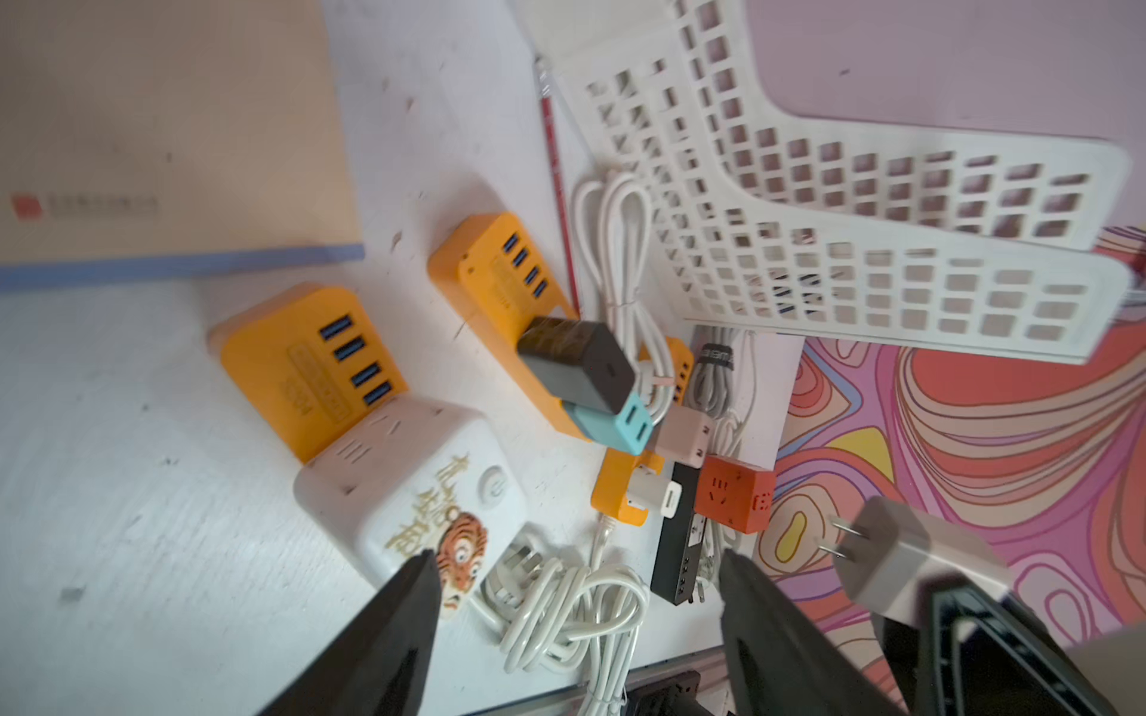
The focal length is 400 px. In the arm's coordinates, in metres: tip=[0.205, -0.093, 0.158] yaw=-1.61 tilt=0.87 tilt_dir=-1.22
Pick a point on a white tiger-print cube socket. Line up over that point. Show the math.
White tiger-print cube socket: pixel (410, 490)
Where the gripper would land: (438, 486)
Error right in the picture: about -0.009 m
Error up in the picture: about 0.003 m
Picture right, in the arm's axes = (cos(yaw), sin(yaw)) = (cos(-1.61), sin(-1.61)) = (-0.039, -0.999)
Picture up, in the arm's axes = (-sin(yaw), cos(yaw)) = (0.999, -0.039)
Move = error right * picture right + error up * picture up = -0.009 * (-0.039, -0.999) + 0.003 * (0.999, -0.039) = (0.003, 0.009) m
Goal = tip + move = (0.205, -0.093) + (0.003, 0.009) = (0.208, -0.084) m
Distance to move = sqrt(0.003^2 + 0.009^2) = 0.009 m
Lined up before the move (within 0.02 m)? 0.009 < 0.02, so yes
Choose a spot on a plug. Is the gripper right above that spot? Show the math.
Plug: pixel (899, 553)
Where the gripper would land: (438, 486)
Error right in the picture: about 0.134 m
Error up in the picture: about -0.037 m
Picture right, in the arm's axes = (cos(yaw), sin(yaw)) = (cos(-1.61), sin(-1.61)) = (-0.039, -0.999)
Picture up, in the arm's axes = (-sin(yaw), cos(yaw)) = (0.999, -0.039)
Move = error right * picture right + error up * picture up = 0.134 * (-0.039, -0.999) + (-0.037) * (0.999, -0.039) = (-0.042, -0.132) m
Goal = tip + move = (0.205, -0.093) + (-0.042, -0.132) = (0.163, -0.225) m
Distance to move = sqrt((-0.042)^2 + (-0.132)^2) = 0.139 m
Lined up (within 0.02 m)? 0.139 >= 0.02, so no
